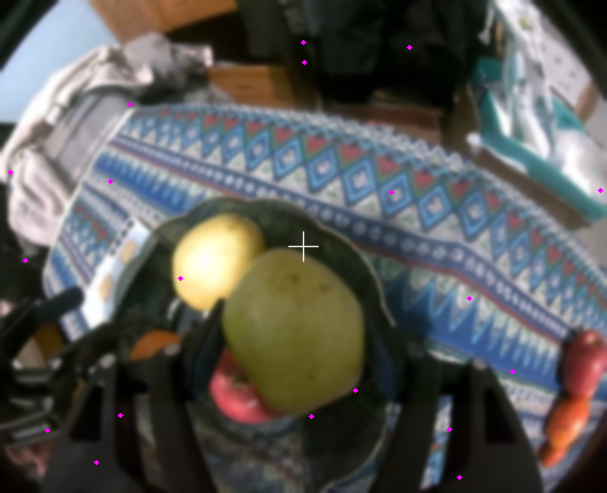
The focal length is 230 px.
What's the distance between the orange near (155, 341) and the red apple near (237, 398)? about 8.3 centimeters
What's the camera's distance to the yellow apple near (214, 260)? about 14.7 centimeters
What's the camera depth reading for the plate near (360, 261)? about 13.0 centimeters
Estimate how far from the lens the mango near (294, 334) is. about 7.8 centimeters
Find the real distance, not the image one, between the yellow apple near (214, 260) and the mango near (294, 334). about 8.9 centimeters
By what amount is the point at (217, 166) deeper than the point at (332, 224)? about 4.7 centimeters
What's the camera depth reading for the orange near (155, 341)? about 14.8 centimeters
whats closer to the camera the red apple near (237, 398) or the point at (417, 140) the red apple near (237, 398)
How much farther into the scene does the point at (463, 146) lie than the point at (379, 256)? about 12.1 centimeters
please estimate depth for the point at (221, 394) about 11.5 centimeters
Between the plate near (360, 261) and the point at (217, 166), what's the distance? about 19.2 centimeters
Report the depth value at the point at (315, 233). about 14.7 centimeters
